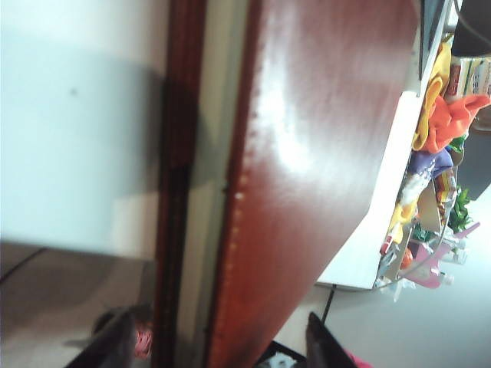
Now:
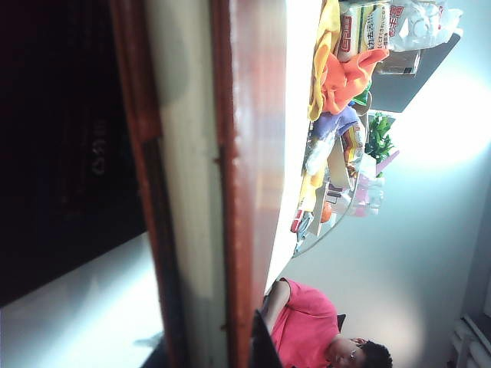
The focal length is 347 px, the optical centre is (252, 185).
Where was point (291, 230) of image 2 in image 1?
[381, 251]
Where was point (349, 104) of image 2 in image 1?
[446, 148]
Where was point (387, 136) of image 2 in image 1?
[465, 209]
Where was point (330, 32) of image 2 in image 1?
[440, 76]
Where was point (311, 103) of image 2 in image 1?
[417, 133]
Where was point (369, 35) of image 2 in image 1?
[474, 84]
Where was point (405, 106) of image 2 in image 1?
[481, 191]
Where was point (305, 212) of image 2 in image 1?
[393, 242]
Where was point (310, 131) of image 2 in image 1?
[408, 162]
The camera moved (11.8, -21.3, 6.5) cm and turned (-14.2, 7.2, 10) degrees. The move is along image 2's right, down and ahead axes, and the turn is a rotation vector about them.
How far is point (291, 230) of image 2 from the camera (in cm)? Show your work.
Match in image 1: (381, 251)
Lens distortion: small
With the camera's turn undone = (381, 251) rotated by (14.2, -7.2, -10) degrees = (334, 145)
Parallax in y = 145 - 230 = -85 px
Pixels from centre = 145 - 185 = -40 px
Depth = (focal length × move down - pixels from centre × move ahead) / parallax = (347 × (-21.3) - (-40) × 6.5) / (-85) = (-7391.1 - (-260)) / (-85) = -7131.1 / (-85) = 83.9 cm
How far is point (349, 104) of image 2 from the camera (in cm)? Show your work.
Match in image 1: (446, 148)
Lens distortion: small
With the camera's turn undone = (446, 148) rotated by (14.2, -7.2, -10) degrees = (387, 31)
Parallax in y = 31 - 104 = -73 px
Pixels from centre = 31 - 185 = -154 px
Depth = (focal length × move down - pixels from centre × move ahead) / parallax = (347 × (-21.3) - (-154) × 6.5) / (-73) = (-7391.1 - (-1001)) / (-73) = -6390.1 / (-73) = 87.5 cm
